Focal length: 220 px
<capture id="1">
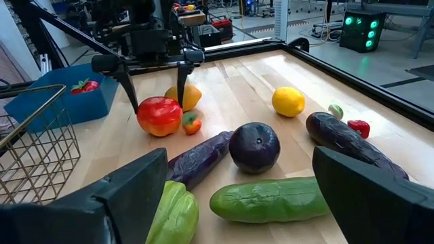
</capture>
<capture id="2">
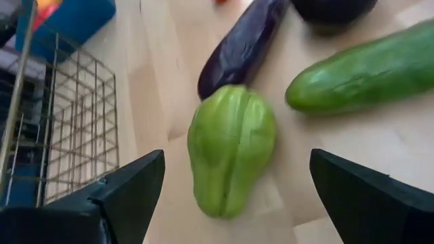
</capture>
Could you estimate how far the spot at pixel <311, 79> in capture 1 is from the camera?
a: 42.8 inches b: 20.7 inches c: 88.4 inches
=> b
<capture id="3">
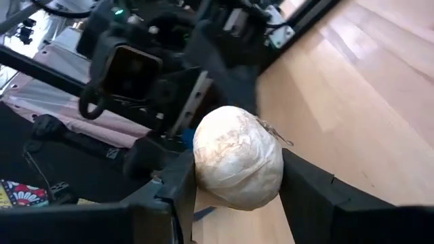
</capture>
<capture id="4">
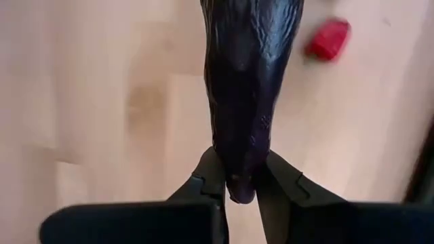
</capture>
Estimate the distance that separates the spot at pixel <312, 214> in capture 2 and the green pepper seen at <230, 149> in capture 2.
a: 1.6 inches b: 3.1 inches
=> b
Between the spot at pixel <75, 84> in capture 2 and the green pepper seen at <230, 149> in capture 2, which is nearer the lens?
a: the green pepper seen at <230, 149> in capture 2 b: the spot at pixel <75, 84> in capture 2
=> a
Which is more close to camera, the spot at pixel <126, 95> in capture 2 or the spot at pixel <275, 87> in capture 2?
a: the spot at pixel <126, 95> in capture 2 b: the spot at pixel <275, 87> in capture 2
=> b
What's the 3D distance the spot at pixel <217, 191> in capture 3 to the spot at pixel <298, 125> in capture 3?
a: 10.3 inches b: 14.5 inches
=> b
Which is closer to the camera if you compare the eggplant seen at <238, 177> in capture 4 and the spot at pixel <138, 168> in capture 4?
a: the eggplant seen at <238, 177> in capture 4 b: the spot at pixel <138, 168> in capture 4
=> a
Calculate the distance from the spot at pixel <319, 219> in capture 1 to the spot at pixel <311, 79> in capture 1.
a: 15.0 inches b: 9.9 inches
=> a
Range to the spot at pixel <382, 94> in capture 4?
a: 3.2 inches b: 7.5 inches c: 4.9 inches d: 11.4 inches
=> b
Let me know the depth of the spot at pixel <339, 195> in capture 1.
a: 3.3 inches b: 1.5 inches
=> a
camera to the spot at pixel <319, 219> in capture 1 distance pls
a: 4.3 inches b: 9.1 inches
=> b
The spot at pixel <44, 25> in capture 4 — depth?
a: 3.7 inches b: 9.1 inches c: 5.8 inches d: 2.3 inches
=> b
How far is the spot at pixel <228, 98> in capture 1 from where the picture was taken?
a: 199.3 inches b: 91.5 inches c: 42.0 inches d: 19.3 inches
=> d
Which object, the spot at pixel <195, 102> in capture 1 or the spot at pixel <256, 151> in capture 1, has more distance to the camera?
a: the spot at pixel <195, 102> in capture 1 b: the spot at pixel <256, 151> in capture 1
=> a
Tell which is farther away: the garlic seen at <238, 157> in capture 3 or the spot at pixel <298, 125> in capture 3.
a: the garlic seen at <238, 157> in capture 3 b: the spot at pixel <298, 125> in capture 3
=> b
